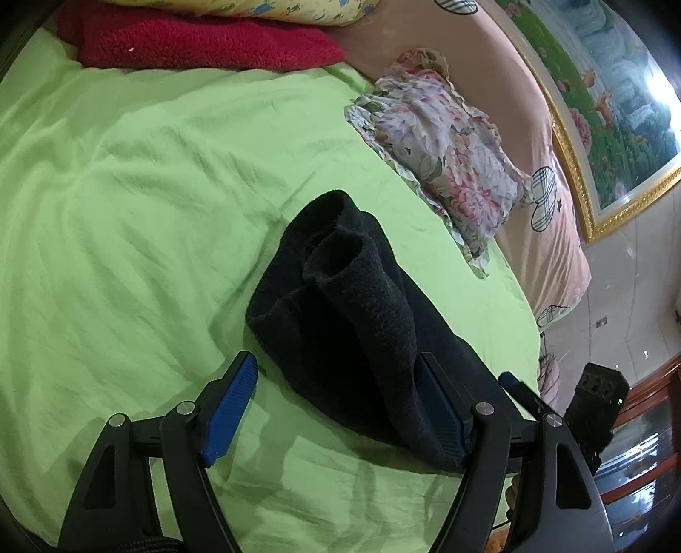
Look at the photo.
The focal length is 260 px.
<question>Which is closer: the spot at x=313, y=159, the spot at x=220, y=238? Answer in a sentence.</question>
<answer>Of the spot at x=220, y=238 and the spot at x=313, y=159, the one nearer the lens is the spot at x=220, y=238.</answer>
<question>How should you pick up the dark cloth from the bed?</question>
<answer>Pinch a raised fold gently.</answer>
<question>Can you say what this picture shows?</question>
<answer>A crumpled black cloth lies on a bright green bed sheet, with black and blue gripper fingers in front of it and pillows further back.</answer>
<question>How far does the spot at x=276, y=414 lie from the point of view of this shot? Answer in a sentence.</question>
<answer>The photo places the spot at x=276, y=414 at a depth of 12.2 centimetres.</answer>
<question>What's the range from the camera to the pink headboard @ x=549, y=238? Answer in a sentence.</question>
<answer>The distance between the lens and the pink headboard @ x=549, y=238 is 61.2 centimetres.</answer>
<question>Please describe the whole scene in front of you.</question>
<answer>You are looking down at a bed with a light green sheet and a bunched-up dark cloth near the middle. A floral ruffled pillow and a folded red fabric sit towards the back, beside a pink surface. A gold-framed picture hangs on the wall, and black gripper parts with blue pads are in the foreground.</answer>
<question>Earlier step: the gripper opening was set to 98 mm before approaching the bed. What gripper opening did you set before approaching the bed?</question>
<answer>I set the gripper opening to 98 mm.</answer>
